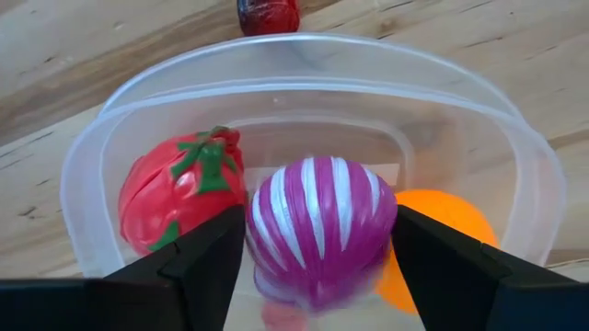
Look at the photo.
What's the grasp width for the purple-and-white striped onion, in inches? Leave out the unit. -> 1.8
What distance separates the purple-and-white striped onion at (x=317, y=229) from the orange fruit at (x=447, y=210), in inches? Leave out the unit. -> 2.5
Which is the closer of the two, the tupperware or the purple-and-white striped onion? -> purple-and-white striped onion
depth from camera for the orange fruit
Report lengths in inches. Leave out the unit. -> 4.6
